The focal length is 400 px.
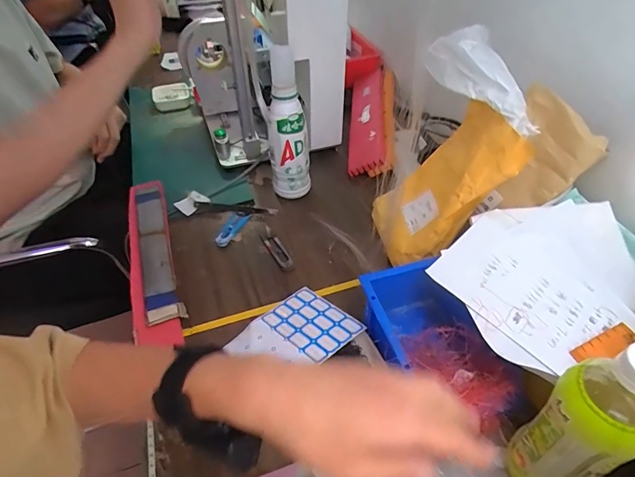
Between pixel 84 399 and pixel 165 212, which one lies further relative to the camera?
pixel 165 212

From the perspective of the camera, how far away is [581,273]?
462 mm

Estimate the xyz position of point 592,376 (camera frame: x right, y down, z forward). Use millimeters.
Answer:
(191, 96, 279)

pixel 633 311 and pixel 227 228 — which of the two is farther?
pixel 227 228

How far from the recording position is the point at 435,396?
0.953 ft

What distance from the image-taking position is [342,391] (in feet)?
0.871

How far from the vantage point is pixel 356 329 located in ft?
1.618

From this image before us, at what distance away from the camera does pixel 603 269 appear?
463mm

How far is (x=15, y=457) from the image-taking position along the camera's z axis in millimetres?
281

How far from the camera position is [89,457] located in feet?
3.323

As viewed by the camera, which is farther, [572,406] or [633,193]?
[633,193]

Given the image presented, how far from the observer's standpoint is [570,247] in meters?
0.476

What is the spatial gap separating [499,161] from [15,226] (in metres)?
0.826

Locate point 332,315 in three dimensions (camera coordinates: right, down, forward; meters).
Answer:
(0.020, 0.100, 0.521)

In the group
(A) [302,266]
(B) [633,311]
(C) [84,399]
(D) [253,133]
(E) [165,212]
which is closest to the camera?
(C) [84,399]

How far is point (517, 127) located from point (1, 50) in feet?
2.478

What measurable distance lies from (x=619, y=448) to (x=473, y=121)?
43.0 centimetres

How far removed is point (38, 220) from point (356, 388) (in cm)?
76.6

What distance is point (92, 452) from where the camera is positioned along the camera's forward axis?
40.01 inches

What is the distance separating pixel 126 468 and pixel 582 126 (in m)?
1.221

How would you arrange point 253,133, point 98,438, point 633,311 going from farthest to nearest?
point 98,438 → point 253,133 → point 633,311

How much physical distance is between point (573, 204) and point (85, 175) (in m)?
0.898

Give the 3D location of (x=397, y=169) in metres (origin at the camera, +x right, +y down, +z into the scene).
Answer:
(0.159, -0.137, 0.796)
